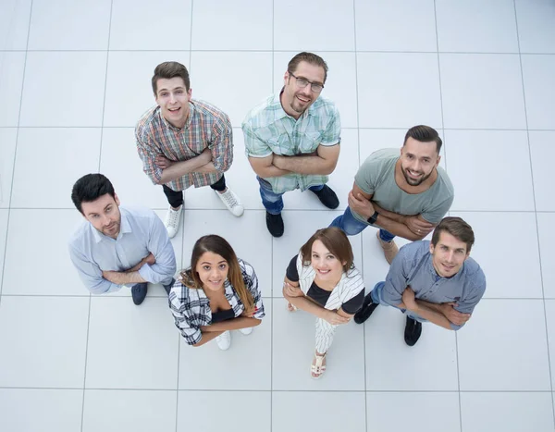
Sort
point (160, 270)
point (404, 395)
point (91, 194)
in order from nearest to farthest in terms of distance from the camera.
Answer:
point (91, 194) < point (160, 270) < point (404, 395)

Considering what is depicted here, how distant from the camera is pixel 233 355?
334cm

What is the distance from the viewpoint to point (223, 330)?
9.16 feet

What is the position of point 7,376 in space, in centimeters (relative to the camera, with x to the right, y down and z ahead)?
(-193, 114, 327)

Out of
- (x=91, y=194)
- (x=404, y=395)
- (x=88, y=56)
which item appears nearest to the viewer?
(x=91, y=194)

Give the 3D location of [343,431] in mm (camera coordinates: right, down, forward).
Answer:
(465, 1514, 3217)

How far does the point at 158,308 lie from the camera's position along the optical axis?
11.2 ft

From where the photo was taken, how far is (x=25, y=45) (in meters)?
3.95

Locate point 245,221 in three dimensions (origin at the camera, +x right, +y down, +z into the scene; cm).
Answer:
(-25, 4, 359)

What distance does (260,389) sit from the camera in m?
3.28

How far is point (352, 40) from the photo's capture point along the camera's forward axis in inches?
157

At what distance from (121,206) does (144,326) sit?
1170 mm

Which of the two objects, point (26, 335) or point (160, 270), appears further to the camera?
point (26, 335)

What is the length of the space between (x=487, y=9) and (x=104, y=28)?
337cm

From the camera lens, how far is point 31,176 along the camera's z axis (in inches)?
145

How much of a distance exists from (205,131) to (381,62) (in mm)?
2028

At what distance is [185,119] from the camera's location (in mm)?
2570

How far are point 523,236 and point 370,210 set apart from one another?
1609 millimetres

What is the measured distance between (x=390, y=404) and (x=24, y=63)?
13.2 ft

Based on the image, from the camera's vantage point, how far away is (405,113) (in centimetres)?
385

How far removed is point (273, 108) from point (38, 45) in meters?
2.66

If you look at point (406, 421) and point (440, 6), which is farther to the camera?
point (440, 6)

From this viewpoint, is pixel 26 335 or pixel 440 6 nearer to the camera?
pixel 26 335
